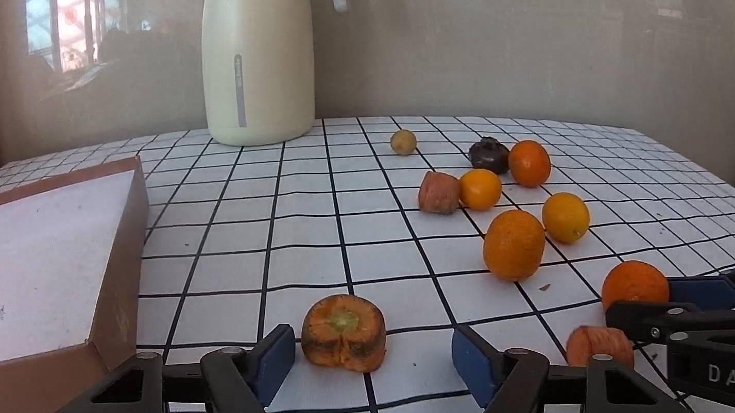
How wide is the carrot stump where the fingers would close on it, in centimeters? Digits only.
3.5
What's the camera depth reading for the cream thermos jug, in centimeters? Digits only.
35.4
